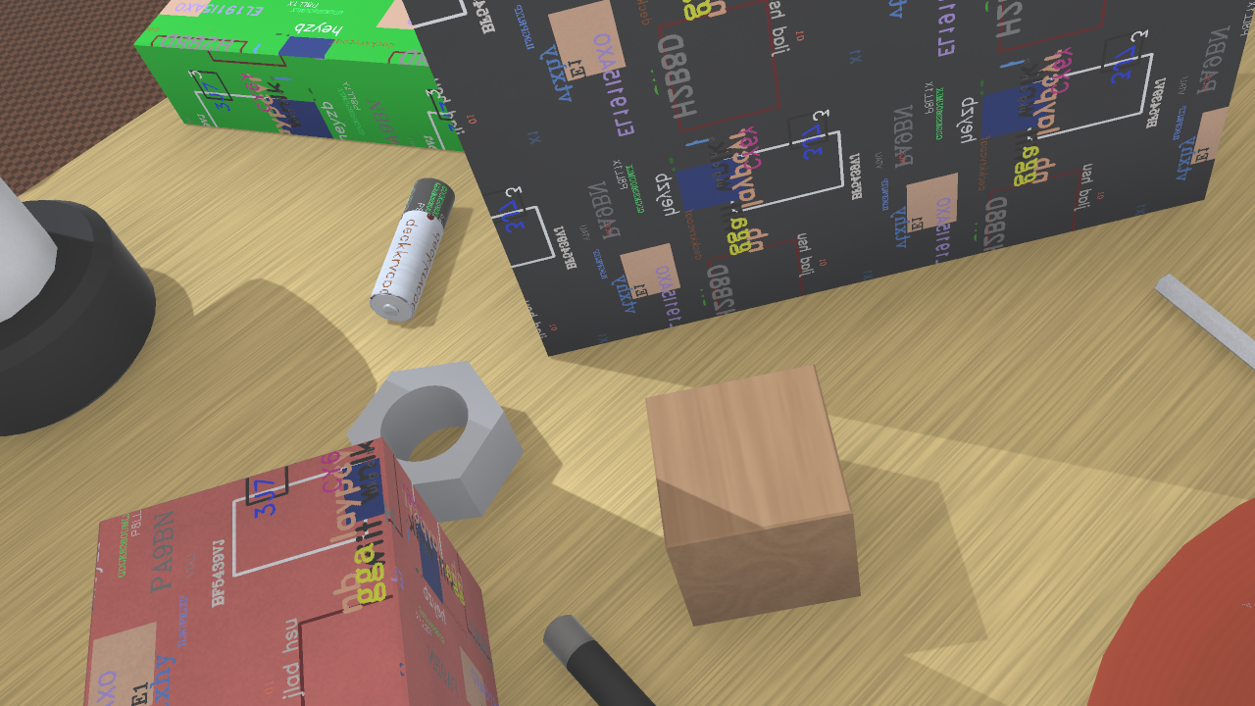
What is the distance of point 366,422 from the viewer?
0.32 m

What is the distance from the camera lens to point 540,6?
25.6 cm

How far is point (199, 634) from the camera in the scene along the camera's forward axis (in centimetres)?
22.7

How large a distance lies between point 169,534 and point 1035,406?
0.21 meters

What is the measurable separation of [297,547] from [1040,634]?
0.17 m

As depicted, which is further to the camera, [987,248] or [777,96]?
[987,248]

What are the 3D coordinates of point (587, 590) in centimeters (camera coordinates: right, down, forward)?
(-1.0, 6.0, 29.9)

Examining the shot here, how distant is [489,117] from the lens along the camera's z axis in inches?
10.91

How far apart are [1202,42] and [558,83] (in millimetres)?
160

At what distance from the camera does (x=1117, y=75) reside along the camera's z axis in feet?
0.97

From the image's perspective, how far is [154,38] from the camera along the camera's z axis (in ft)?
1.39

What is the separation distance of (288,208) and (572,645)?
0.21 metres

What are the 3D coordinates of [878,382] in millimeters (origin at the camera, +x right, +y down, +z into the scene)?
(68, 8, 320)

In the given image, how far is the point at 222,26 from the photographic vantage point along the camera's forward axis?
1.379 feet

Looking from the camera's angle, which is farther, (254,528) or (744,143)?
(744,143)

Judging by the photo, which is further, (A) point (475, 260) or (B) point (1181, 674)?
(A) point (475, 260)

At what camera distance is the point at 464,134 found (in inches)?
11.02
